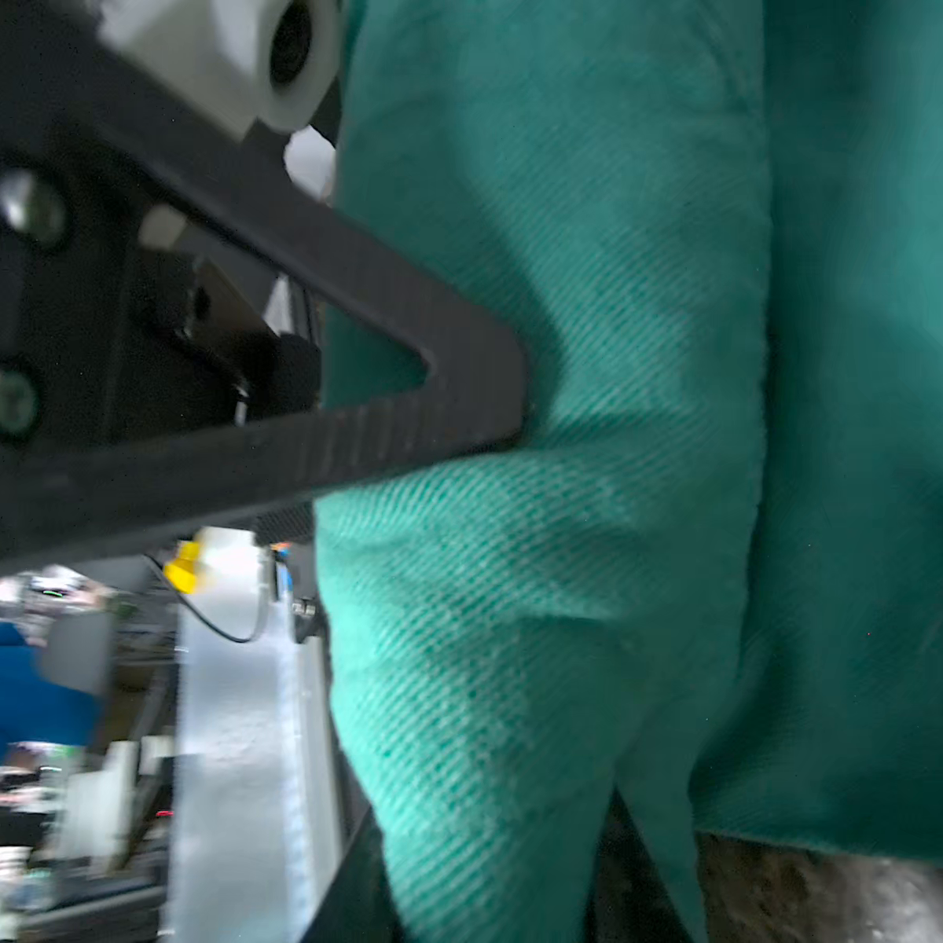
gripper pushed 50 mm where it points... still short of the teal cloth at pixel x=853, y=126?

No

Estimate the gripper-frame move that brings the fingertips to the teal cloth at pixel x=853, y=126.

Right by 0.052 m, then up by 0.096 m, then forward by 0.026 m

